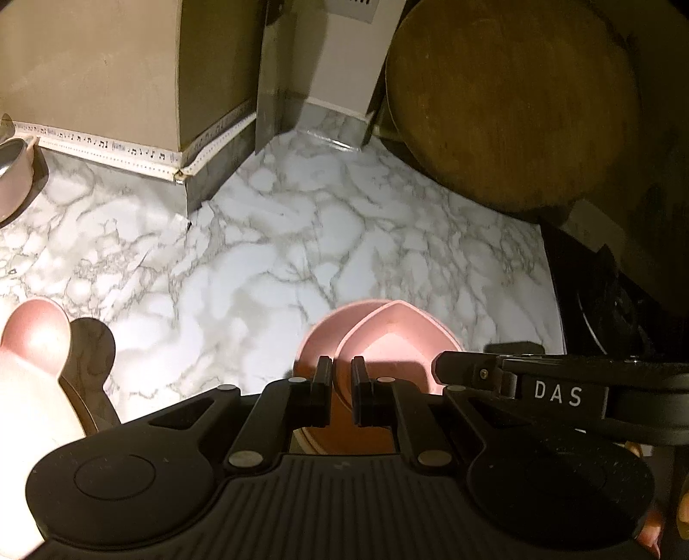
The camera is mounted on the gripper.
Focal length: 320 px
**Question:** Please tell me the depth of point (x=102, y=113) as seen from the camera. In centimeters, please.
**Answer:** That's 23.5 centimeters.

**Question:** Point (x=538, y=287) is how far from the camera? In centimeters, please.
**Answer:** Roughly 40.7 centimeters from the viewpoint.

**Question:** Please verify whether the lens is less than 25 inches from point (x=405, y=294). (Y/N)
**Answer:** Y

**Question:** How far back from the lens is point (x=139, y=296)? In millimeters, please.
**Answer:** It's 255 millimeters away.

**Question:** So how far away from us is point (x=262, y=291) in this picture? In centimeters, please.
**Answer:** About 29.3 centimeters from the camera.

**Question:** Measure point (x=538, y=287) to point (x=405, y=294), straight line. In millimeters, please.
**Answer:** It's about 232 millimeters.

